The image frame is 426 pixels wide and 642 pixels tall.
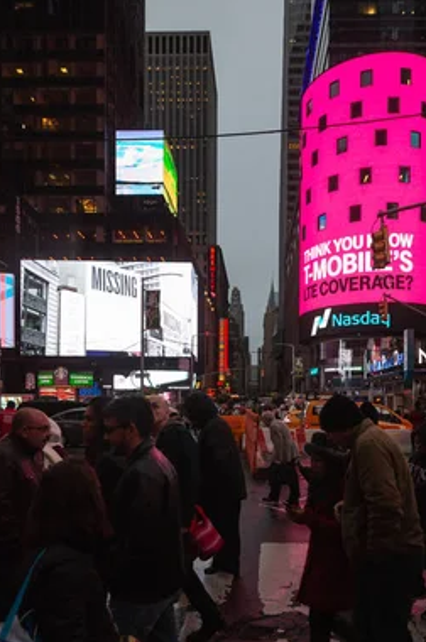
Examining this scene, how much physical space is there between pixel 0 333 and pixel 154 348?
632 inches

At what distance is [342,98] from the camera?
59.8m

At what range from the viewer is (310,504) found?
454 centimetres

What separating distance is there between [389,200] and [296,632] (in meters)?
55.1

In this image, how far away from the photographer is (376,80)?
57802mm

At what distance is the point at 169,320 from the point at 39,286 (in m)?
13.8

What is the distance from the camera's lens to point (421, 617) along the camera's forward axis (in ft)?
19.2

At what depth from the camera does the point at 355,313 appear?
5408 cm

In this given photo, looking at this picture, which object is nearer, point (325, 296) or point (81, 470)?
point (81, 470)

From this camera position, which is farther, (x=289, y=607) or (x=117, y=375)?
(x=117, y=375)

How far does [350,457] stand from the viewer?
394 cm

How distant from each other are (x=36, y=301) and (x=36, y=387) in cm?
853

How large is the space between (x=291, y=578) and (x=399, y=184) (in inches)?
2140

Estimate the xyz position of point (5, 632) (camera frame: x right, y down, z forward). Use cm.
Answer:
(-73, 110, 218)

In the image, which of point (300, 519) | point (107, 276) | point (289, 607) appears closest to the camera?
point (300, 519)

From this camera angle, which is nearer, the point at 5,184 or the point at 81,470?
the point at 81,470

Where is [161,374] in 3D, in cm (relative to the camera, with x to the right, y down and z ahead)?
(-549, 576, 6726)

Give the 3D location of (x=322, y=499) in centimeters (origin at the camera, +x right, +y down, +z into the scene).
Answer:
(77, 127, 435)

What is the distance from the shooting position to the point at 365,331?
53763 mm

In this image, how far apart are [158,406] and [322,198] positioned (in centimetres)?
5688

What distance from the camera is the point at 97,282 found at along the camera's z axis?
63.7 metres

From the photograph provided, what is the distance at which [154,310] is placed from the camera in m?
46.4

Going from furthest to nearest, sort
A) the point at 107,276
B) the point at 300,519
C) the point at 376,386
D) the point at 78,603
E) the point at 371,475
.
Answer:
1. the point at 107,276
2. the point at 376,386
3. the point at 300,519
4. the point at 371,475
5. the point at 78,603
